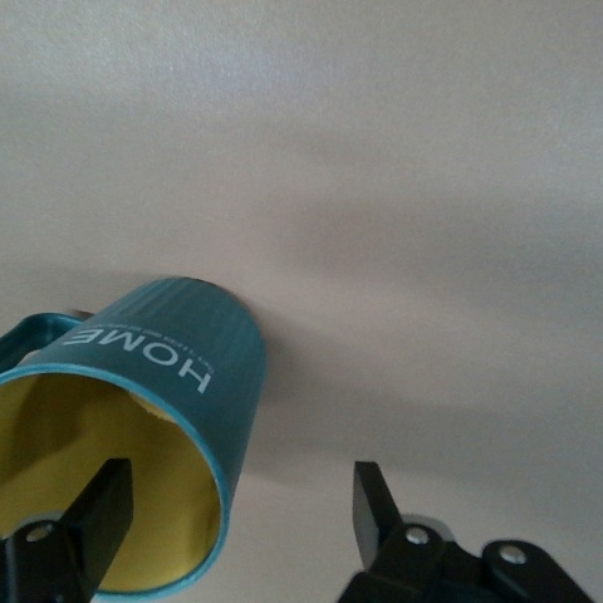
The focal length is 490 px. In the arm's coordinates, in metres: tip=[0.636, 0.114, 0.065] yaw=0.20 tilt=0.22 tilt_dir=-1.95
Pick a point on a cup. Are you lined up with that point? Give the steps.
Cup: pixel (170, 357)
Where the gripper would land: (246, 480)
Offset right in the image ~ -0.019 m
Offset up in the image ~ 0.050 m
Image right, in the arm's axes = (cos(yaw), sin(yaw)) = (cos(0.20), sin(0.20)) = (0.980, 0.199)
Image up, in the arm's axes = (-sin(yaw), cos(yaw)) = (-0.199, 0.980)
Move = offset right * image right + offset up * image up = -0.019 * (0.980, 0.199) + 0.050 * (-0.199, 0.980) = (-0.029, 0.045) m
New position = tip + move = (0.636, 0.114) + (-0.029, 0.045) = (0.607, 0.159) m
Length of the move = sqrt((-0.029)**2 + 0.045**2) = 0.054 m
Lined up (within 0.02 m)? 0.054 >= 0.02, so no
